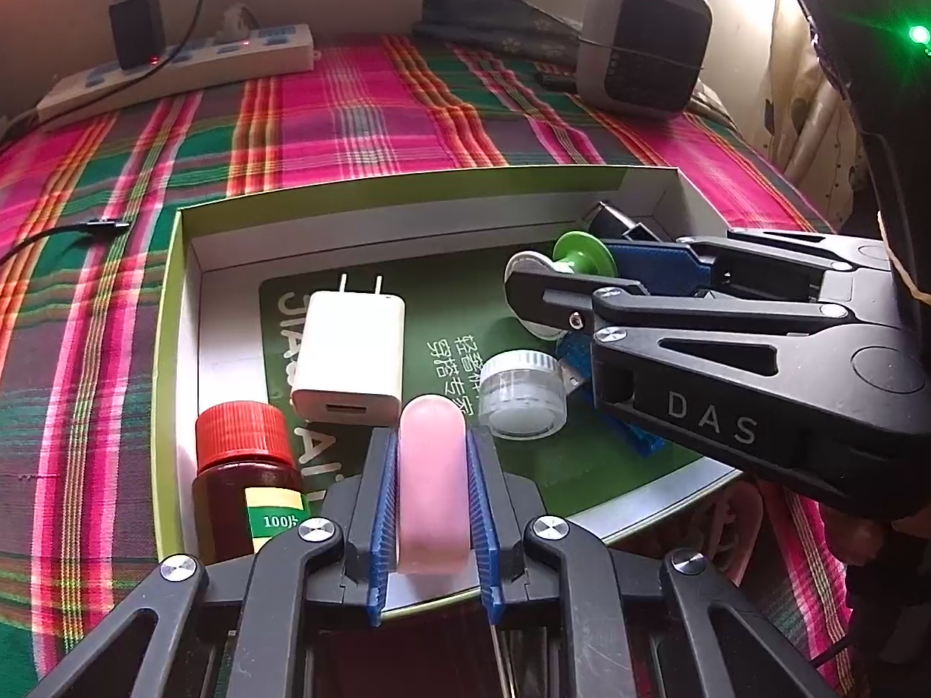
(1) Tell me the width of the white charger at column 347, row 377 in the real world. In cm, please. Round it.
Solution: 3 cm
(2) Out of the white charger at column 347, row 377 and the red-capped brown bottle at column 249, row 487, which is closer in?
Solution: the red-capped brown bottle
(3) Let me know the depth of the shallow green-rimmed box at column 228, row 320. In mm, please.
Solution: 162 mm
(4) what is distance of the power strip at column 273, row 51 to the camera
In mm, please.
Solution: 302 mm
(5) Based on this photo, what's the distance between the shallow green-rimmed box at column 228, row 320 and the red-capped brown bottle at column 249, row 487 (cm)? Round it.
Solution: 8 cm
